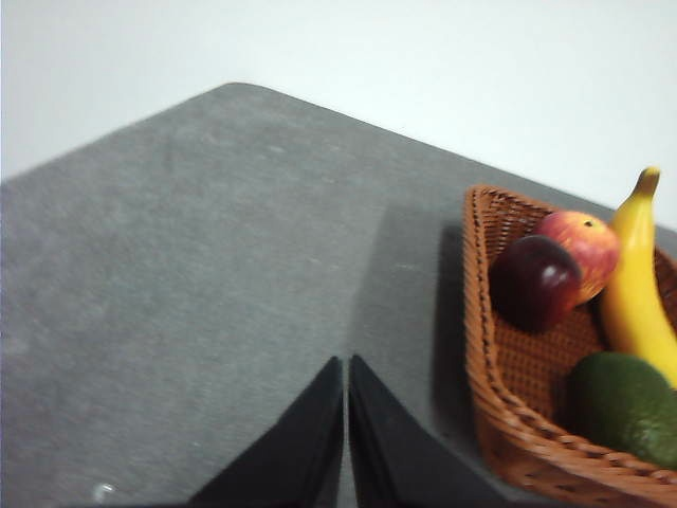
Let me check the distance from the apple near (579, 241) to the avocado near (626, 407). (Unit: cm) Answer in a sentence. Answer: The vector from the apple near (579, 241) to the avocado near (626, 407) has a length of 15.9 cm.
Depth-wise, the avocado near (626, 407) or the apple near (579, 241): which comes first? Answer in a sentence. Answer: Of the avocado near (626, 407) and the apple near (579, 241), the one in front from the camera's view is the avocado.
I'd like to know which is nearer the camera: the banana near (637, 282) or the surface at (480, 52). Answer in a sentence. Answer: Comparing the banana near (637, 282) and the surface at (480, 52), the smaller distance from the camera belongs to the banana near (637, 282).
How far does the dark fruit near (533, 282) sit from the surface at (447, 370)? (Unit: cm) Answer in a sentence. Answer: Measured in 3D, the distance from the surface at (447, 370) to the dark fruit near (533, 282) is 8.8 cm.
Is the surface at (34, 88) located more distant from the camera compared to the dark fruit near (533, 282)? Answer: yes
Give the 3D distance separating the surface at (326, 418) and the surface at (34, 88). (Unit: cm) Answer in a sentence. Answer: The direct distance between the surface at (326, 418) and the surface at (34, 88) works out to 86.7 cm.
